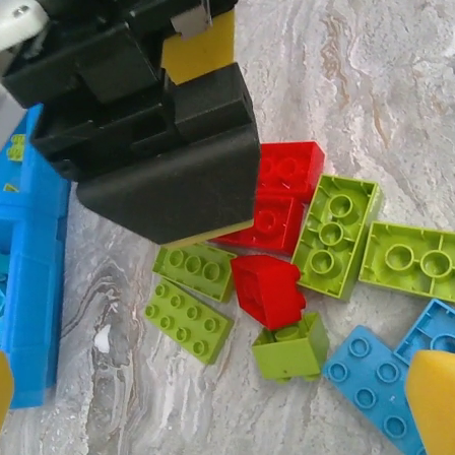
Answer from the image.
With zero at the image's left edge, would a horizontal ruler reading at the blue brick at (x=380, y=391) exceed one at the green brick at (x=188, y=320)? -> Yes
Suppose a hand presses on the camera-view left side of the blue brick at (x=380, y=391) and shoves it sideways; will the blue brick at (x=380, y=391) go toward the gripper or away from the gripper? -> Away from the gripper
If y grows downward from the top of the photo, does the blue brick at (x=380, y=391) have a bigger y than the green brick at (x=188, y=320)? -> Yes
